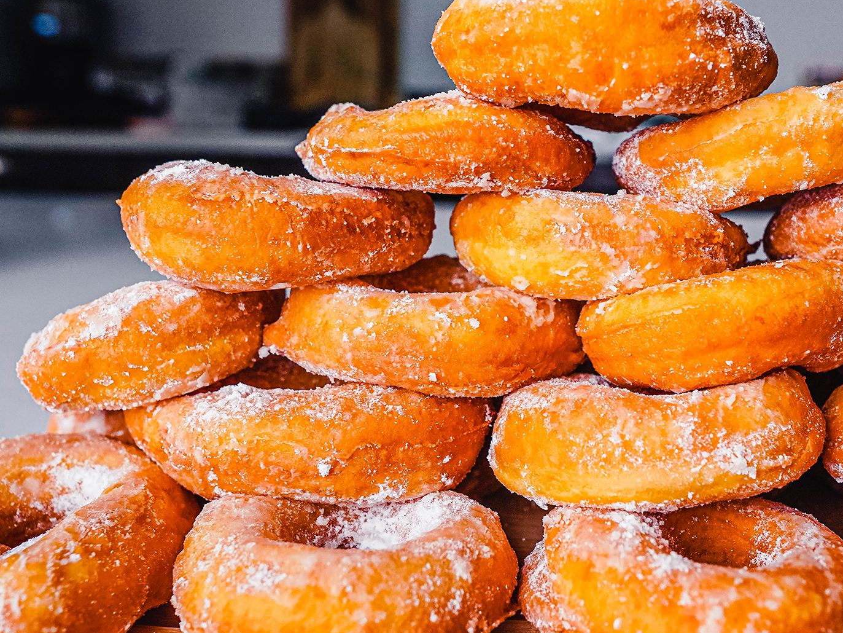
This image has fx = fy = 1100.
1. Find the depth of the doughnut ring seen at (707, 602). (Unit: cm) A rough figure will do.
Approx. 25 cm
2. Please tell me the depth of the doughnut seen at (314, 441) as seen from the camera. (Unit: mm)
Approx. 284 mm
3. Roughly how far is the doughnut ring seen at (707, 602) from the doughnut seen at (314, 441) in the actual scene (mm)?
Approx. 106 mm
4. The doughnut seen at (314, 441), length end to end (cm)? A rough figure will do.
Approx. 9 cm
